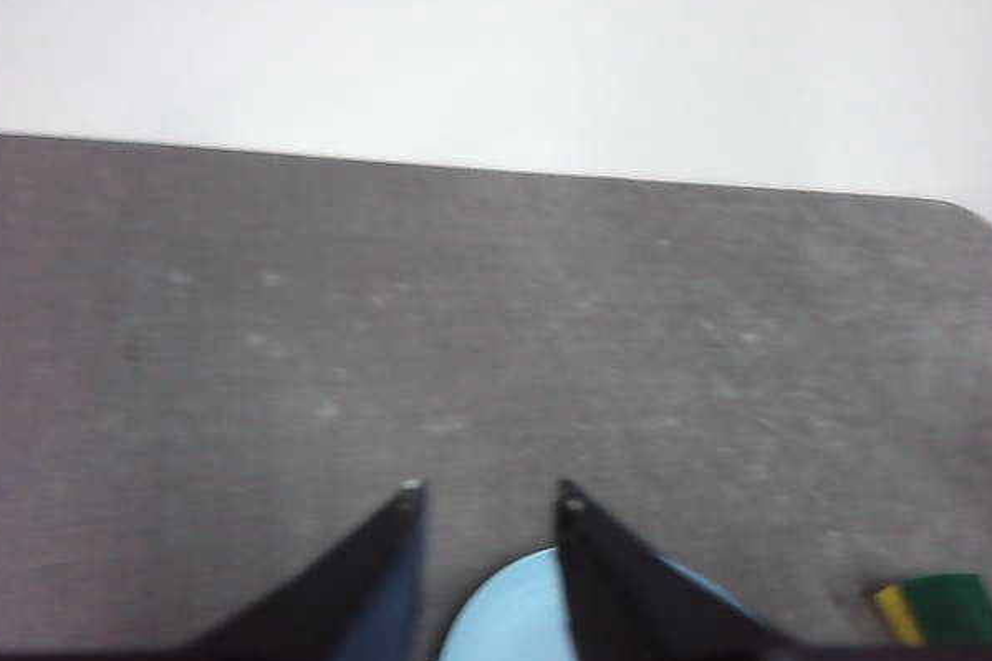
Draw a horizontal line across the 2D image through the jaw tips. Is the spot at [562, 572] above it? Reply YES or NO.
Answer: NO
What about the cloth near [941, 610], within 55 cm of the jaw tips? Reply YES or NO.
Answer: YES
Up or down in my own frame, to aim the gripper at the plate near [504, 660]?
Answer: down
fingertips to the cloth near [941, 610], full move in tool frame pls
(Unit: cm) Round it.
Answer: right by 27 / down by 23 / forward by 25
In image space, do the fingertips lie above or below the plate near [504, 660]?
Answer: above
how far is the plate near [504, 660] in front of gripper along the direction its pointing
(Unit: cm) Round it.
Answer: 19
